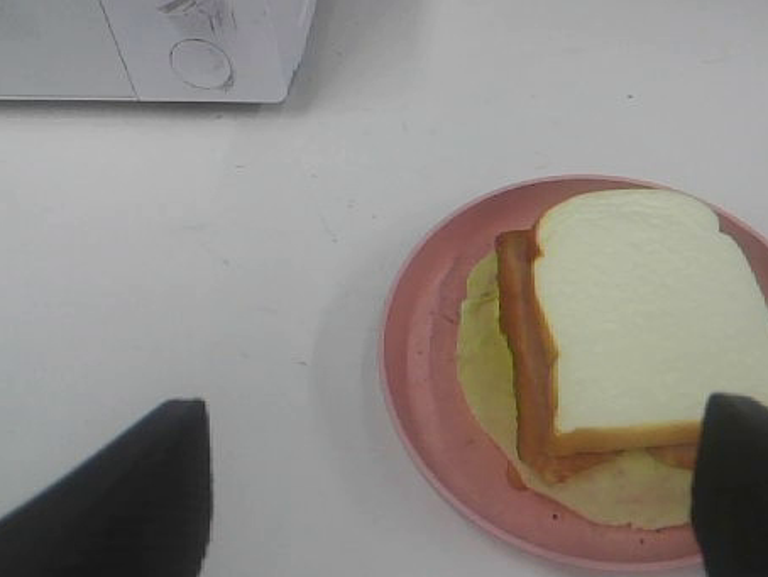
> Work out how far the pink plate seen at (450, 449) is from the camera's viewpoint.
375 mm
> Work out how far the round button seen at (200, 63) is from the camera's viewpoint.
500 mm
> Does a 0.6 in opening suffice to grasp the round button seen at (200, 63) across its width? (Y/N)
N
